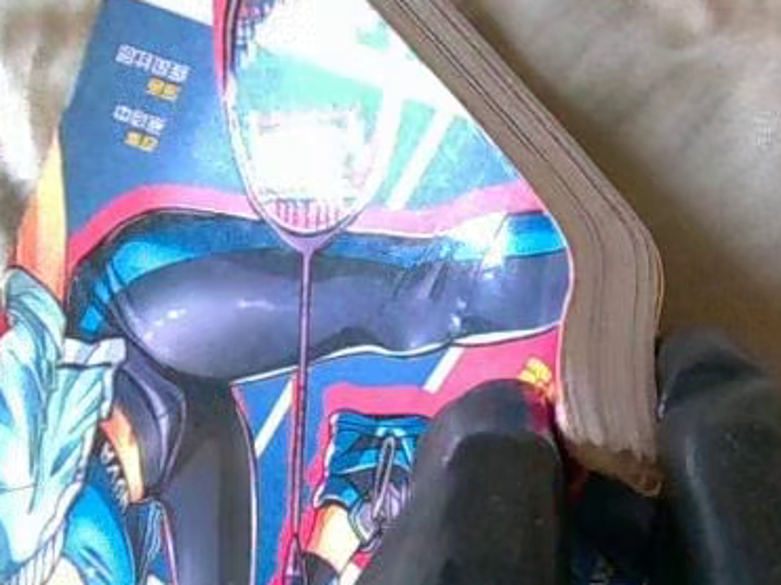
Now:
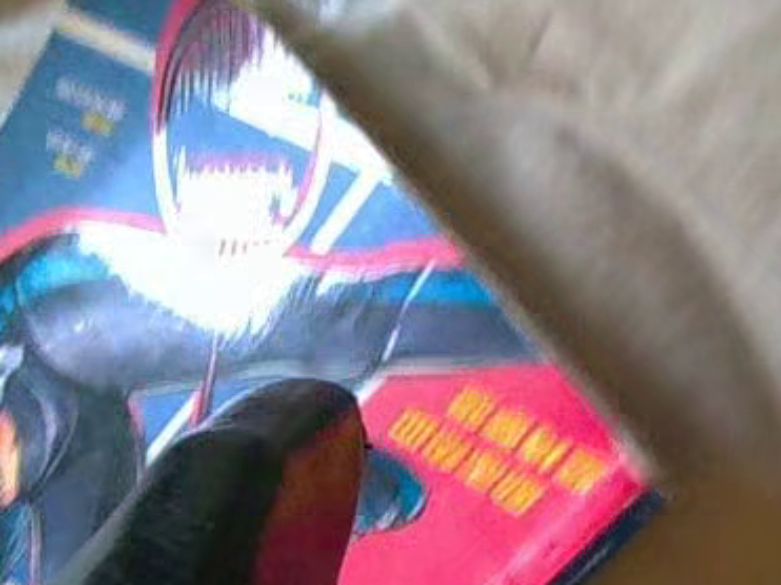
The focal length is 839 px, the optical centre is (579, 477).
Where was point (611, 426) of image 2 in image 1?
moved
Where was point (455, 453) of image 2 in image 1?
moved
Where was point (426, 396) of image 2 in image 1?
moved
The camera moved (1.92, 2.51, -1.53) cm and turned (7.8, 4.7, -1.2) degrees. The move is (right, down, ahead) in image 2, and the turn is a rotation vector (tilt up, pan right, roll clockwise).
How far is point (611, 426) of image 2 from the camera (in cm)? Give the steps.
In image 1: it moved, so can't triangulate
Estimated depth ≈ 12.7 cm
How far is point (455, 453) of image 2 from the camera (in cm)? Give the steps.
In image 1: it moved, so can't triangulate
Estimated depth ≈ 13.3 cm
